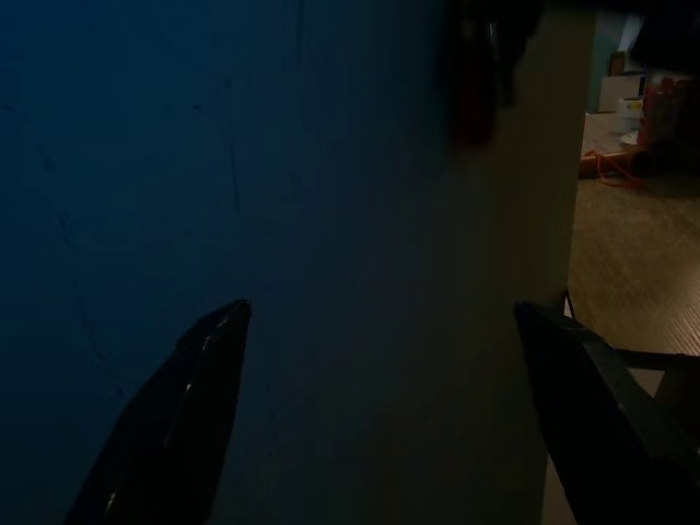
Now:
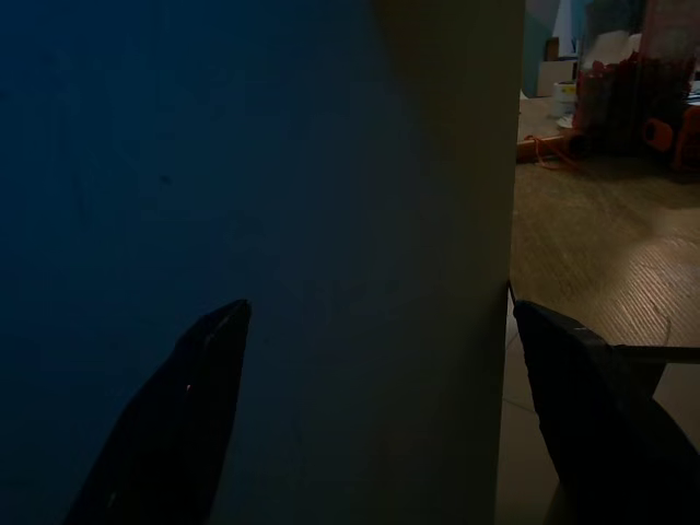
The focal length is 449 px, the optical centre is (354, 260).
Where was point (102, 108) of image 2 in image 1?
[255, 118]
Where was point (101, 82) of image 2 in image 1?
[257, 98]
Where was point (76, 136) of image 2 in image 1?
[237, 139]
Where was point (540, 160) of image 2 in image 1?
[602, 176]
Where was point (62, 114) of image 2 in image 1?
[230, 122]
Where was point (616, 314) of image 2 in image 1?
[677, 326]
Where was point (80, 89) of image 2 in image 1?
[243, 103]
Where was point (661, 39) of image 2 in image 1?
out of view
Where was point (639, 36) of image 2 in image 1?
out of view
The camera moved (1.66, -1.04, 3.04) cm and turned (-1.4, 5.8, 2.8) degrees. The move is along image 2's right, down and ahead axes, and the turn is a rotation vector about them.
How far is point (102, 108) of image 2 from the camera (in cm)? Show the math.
Match in image 1: (255, 118)
Lens distortion: small
Without the rotation = (255, 118) rotated by (1.4, -5.8, -2.8) degrees = (198, 108)
Disparity in x = 198 - 102 = 96 px
Pixels from centre = 198 - 354 = -156 px
Depth = (focal length · move right - pixels from centre · move ahead) / disparity = (449 · 1.66 - (-156) · 3.04) / 96 = (745.34 - (-474.24)) / 96 = 1219.58 / 96 = 12.7 cm
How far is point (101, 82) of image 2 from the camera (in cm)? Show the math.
Match in image 1: (257, 98)
Lens distortion: small
Without the rotation = (257, 98) rotated by (1.4, -5.8, -2.8) degrees = (199, 87)
Disparity in x = 199 - 101 = 98 px
Pixels from centre = 199 - 354 = -155 px
Depth = (focal length · move right - pixels from centre · move ahead) / disparity = (449 · 1.66 - (-155) · 3.04) / 98 = (745.34 - (-471.2)) / 98 = 1216.54 / 98 = 12.4 cm
